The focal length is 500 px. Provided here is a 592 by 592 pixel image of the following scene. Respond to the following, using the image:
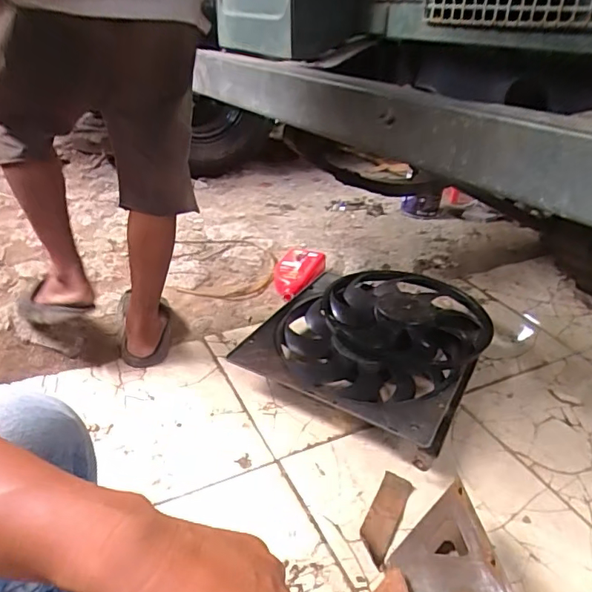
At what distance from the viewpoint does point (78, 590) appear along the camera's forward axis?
0.715 feet

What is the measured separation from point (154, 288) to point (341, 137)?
462mm

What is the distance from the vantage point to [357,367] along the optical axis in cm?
102.5

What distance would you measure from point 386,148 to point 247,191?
112.6 centimetres

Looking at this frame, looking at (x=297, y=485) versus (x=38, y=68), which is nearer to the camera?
(x=38, y=68)

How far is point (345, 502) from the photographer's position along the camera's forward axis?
805mm

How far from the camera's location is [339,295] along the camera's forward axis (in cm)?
117.6

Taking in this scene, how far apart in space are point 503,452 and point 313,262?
0.648 metres

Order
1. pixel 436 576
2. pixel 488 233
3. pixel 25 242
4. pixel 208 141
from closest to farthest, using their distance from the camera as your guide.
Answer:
pixel 436 576 < pixel 25 242 < pixel 488 233 < pixel 208 141

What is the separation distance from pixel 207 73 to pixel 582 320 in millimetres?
1056

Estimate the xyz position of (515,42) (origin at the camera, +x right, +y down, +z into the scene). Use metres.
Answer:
(0.332, -0.383, 0.757)

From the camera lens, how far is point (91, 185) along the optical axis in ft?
5.743

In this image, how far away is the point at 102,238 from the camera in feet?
4.704

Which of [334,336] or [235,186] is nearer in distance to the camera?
[334,336]

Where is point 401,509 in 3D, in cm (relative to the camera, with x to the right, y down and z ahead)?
(16.8, 33.8, 79.4)

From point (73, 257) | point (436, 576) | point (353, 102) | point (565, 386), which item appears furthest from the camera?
point (565, 386)

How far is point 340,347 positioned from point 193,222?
0.789 m

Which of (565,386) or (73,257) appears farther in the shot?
(565,386)

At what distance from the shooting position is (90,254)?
136.1 centimetres

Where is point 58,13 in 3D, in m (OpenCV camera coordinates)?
(-0.301, -0.358, 0.635)

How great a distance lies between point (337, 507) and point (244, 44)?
95.7cm

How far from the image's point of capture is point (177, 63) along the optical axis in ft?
2.318

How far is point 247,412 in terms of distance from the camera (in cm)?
95.3
